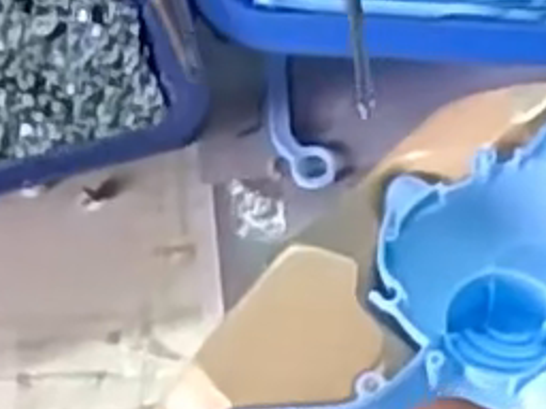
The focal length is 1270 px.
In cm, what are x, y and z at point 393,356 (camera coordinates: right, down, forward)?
(2.9, 3.7, 30.7)

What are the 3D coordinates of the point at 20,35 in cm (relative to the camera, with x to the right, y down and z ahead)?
(-7.3, -4.9, 38.1)

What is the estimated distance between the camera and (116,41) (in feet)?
1.23

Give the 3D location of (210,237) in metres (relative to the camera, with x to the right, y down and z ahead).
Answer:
(-0.018, 0.010, 0.381)

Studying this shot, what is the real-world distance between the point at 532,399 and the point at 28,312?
6.01 inches

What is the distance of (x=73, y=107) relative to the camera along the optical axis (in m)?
0.37

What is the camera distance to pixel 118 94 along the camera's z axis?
37.1 centimetres

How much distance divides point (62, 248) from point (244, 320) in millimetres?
88

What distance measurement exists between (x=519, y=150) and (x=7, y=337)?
157 mm

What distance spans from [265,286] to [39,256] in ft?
0.30

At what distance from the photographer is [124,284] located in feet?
1.24

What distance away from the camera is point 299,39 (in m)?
0.36

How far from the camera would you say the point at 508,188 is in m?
0.34

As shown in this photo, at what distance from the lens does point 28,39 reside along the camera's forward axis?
0.38 meters

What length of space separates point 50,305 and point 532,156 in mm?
147

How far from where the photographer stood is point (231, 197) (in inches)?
15.11

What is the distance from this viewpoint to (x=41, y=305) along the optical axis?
0.38 metres
